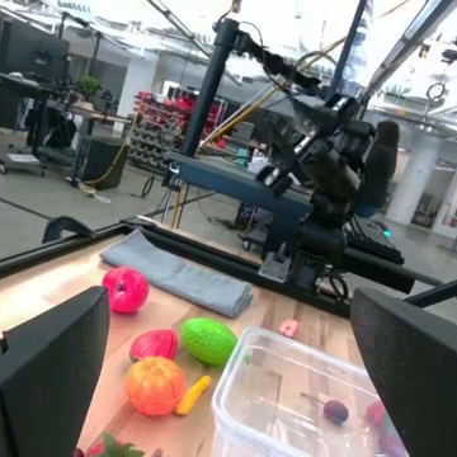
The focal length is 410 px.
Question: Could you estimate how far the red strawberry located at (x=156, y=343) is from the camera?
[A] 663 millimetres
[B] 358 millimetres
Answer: B

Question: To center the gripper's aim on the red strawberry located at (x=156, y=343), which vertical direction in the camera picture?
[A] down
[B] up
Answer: A

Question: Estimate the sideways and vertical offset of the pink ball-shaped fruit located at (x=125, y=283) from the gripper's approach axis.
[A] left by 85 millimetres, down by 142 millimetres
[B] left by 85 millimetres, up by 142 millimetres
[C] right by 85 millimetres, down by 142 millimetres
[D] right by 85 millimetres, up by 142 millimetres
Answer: A

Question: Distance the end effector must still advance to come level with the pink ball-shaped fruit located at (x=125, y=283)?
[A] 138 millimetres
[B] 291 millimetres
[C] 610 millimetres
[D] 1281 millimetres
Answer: B

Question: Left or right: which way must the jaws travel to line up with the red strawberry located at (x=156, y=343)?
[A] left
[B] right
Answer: A

